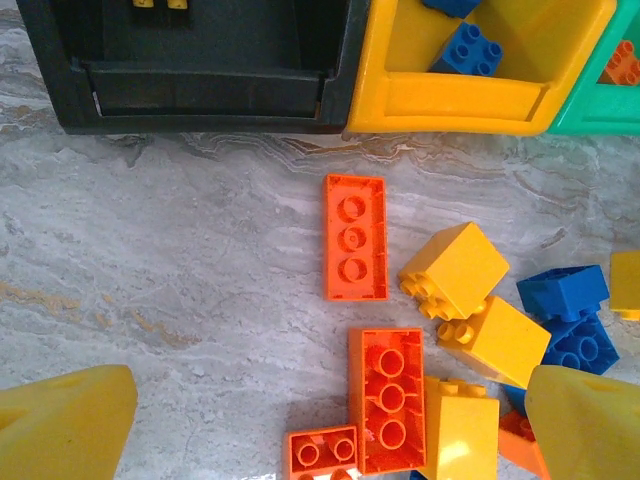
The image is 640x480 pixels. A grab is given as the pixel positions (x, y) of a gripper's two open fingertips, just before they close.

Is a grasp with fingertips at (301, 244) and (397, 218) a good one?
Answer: Yes

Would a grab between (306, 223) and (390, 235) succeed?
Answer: Yes

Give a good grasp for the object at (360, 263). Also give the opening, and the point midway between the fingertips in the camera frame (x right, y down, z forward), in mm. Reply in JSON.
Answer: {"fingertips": [[305, 234], [391, 231]], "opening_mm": 48, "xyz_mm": [13, -4, 207]}

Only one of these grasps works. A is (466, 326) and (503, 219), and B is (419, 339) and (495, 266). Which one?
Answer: B

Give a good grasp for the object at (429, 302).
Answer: [[403, 324], [448, 212]]

